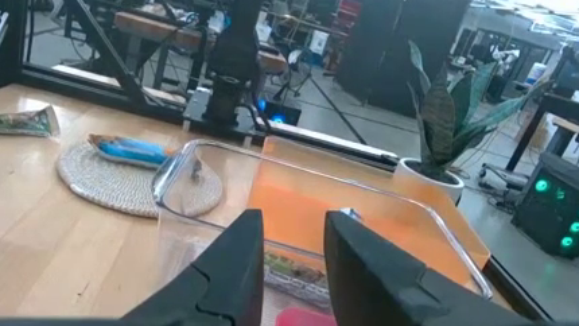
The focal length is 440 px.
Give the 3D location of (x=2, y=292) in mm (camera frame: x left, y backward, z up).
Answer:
(197, -277, -89)

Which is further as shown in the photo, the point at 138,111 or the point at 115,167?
the point at 138,111

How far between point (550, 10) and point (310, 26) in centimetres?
235.4

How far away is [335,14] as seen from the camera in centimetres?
484.8

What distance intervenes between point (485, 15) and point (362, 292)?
207.97 inches

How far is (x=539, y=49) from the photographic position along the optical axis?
14.600 feet

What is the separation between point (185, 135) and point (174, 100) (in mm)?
99

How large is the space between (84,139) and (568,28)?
16.227 ft

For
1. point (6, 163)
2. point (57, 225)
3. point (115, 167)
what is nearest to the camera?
point (57, 225)

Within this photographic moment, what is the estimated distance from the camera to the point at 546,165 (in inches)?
127.17

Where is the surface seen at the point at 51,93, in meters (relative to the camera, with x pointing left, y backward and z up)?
(0.386, -0.669, 0.112)

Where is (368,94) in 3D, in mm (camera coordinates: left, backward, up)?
(-900, -5139, 788)

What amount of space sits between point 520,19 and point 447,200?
187.14 inches

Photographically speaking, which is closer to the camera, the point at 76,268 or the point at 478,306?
the point at 478,306

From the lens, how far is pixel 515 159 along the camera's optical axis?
4146 mm

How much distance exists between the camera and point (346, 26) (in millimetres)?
4899

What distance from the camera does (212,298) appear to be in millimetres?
63

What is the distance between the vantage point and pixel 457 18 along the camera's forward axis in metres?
4.82

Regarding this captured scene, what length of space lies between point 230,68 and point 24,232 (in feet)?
1.40

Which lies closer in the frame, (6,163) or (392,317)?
(392,317)

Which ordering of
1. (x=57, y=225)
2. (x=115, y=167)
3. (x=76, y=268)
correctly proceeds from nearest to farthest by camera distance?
(x=76, y=268) < (x=57, y=225) < (x=115, y=167)

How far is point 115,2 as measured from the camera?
6.250 ft

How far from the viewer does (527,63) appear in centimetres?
450.2
